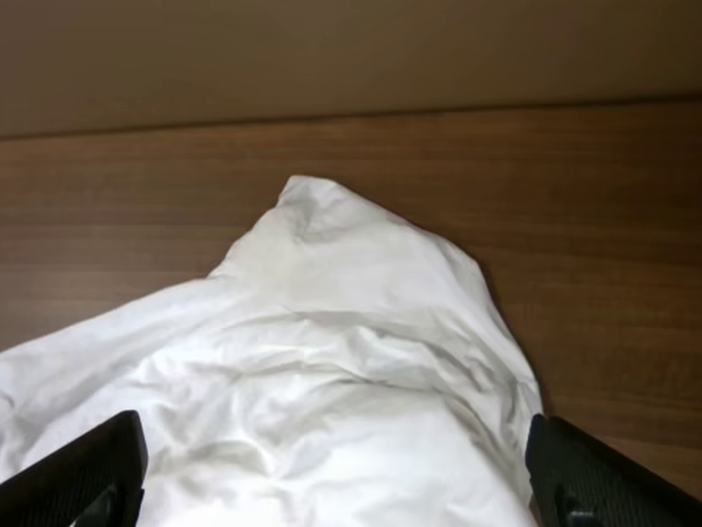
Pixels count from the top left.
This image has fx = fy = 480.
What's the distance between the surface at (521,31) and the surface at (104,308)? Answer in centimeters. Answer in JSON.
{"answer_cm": 37.5}

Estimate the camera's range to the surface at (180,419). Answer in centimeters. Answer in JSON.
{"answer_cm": 34.7}

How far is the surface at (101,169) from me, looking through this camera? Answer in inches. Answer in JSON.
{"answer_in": 17.2}

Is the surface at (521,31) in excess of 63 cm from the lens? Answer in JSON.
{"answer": false}

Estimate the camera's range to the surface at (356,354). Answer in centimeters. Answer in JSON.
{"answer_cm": 33.6}

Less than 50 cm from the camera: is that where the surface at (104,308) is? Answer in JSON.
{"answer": true}

